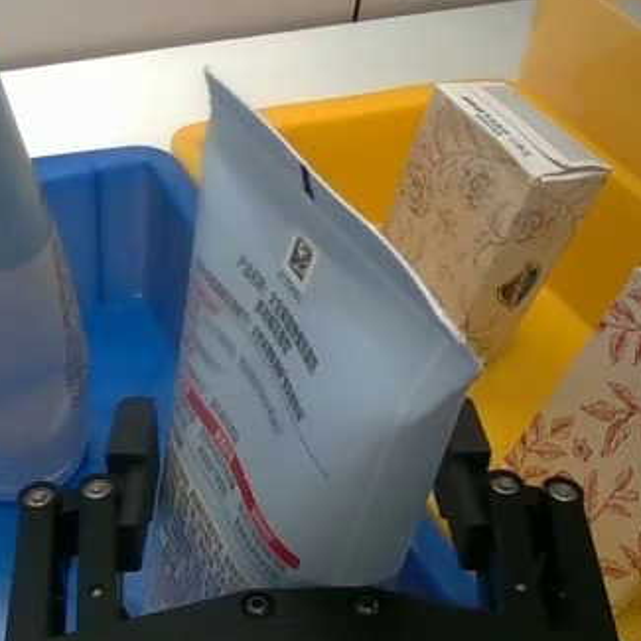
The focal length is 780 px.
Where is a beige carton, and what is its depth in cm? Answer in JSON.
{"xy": [498, 204], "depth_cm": 26.5}
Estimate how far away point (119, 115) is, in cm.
42.5
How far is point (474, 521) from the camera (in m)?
0.146
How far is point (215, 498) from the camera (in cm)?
15.7
